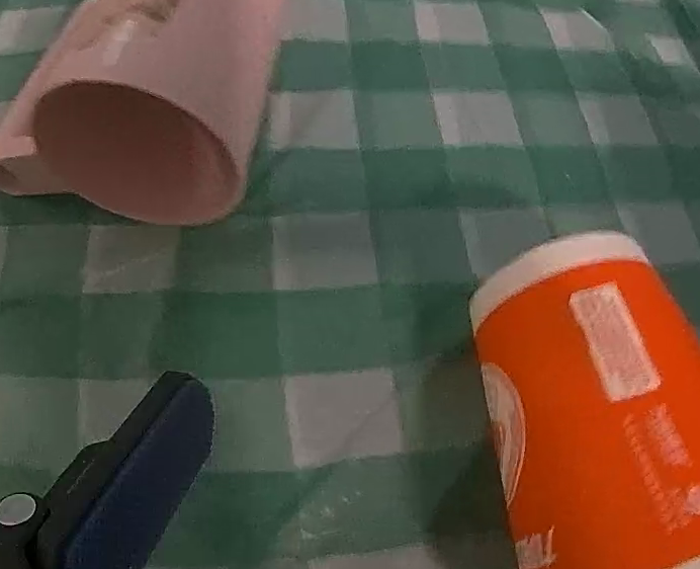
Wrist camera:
Camera distance of the orange paper cup near (614, 444)? (Unit: millimetres) Answer in JSON.

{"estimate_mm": 129}

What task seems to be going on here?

Probably picking up or moving cups

how far between the orange paper cup near (614, 444) and the green checked tablecloth near (371, 181)
(Unit: millimetres) Answer in JSON.

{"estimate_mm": 133}

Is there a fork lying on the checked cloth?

No, there is no fork in view.

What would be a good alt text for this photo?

A pink mug and an orange and white cup-like container lie on a green and white checked tablecloth, with part of a dark gripper at the lower left.

does the pink mug near (159, 70) sit further than 300 millimeters away from the lens
Answer in JSON.

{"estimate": false}

